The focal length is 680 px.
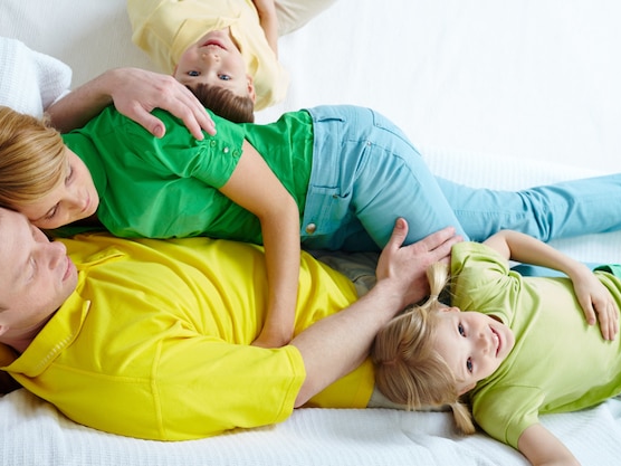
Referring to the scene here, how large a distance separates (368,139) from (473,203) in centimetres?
35

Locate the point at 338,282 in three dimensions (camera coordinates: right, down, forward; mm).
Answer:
(61, 105, 1444)

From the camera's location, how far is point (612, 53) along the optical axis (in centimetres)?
212

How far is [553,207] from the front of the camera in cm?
159

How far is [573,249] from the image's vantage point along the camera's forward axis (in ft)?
5.50

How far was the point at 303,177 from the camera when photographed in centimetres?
136

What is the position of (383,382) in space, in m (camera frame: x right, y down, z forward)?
(0.14, 0.29, 1.32)

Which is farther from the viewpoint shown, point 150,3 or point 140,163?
point 150,3

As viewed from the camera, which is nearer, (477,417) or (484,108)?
(477,417)

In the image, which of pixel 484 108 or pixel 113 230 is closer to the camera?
pixel 113 230

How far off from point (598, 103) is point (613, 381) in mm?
966

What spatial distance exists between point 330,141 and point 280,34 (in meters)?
0.78

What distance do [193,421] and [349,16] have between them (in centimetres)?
142

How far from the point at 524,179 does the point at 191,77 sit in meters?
0.87

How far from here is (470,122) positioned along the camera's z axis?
78.2 inches

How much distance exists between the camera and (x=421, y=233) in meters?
1.41

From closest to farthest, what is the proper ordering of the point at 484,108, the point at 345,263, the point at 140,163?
the point at 140,163
the point at 345,263
the point at 484,108

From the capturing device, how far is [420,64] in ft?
6.70

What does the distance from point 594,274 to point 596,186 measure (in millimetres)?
249

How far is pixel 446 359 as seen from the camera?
124 cm

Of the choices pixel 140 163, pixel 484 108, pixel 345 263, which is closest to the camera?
pixel 140 163

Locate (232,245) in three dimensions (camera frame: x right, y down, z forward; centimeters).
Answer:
(-16, 3, 139)

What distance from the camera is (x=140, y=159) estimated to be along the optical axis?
1.20 meters
